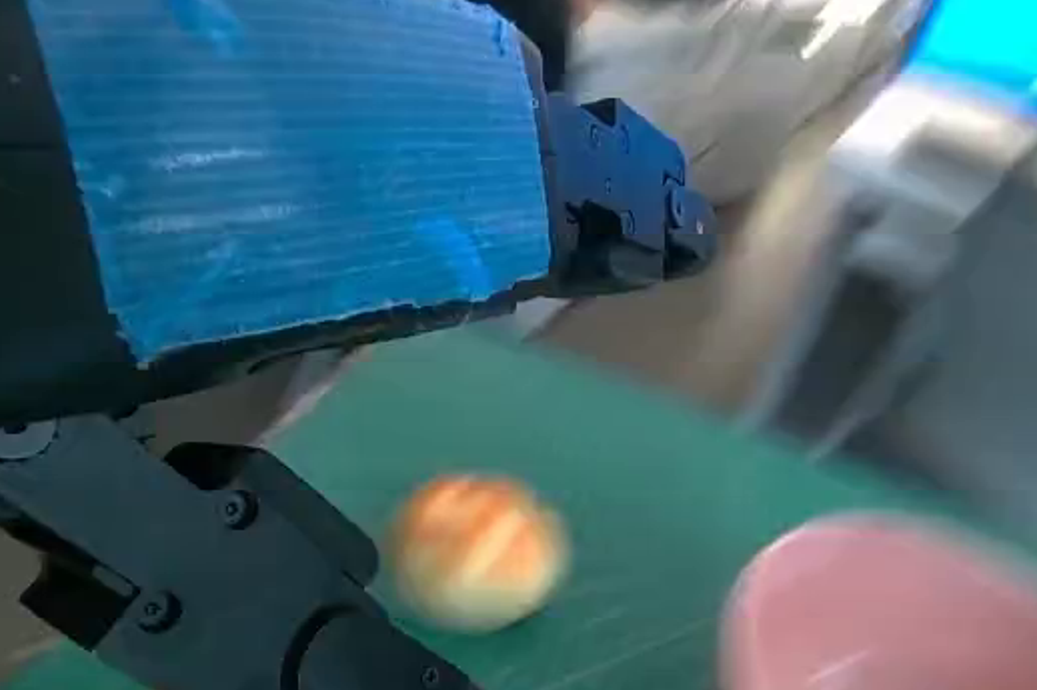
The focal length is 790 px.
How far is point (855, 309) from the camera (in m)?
1.305
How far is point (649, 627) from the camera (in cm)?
38.0
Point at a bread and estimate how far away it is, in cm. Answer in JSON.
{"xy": [477, 547], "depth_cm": 34.0}
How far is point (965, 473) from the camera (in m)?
1.174
